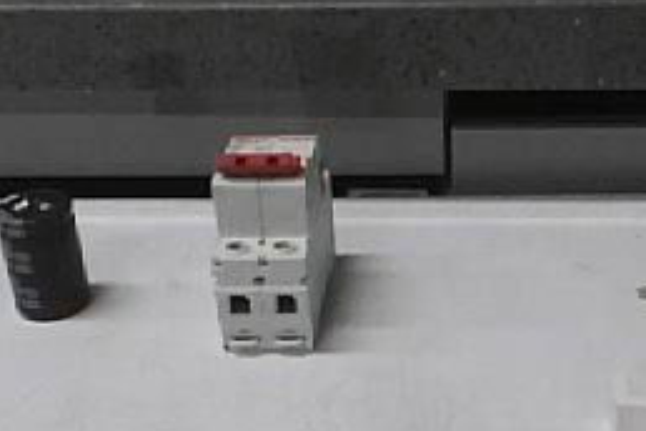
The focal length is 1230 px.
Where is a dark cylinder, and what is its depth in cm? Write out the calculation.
Location: (33, 219)
Opposite edges: (28, 190), (58, 317)
Size in pixels = sqrt((58 - 28)**2 + (317 - 190)**2) = 130 px
Real size ~ 5.2 cm
Distance = focal length * real size / size in pixels = 1230 * 5.2 / 130 = 49.2 cm
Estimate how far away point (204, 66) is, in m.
0.54
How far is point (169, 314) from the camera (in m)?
0.50
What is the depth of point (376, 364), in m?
0.46
